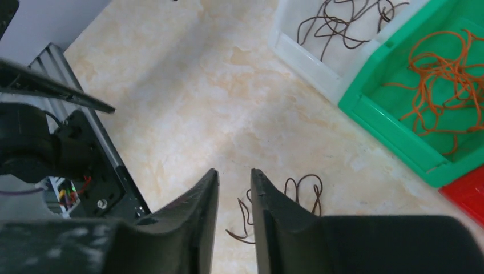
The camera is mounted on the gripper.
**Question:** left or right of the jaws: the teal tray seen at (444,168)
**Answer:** Right.

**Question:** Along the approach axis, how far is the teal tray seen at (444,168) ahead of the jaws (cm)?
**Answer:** 3.4 centimeters along the approach axis.

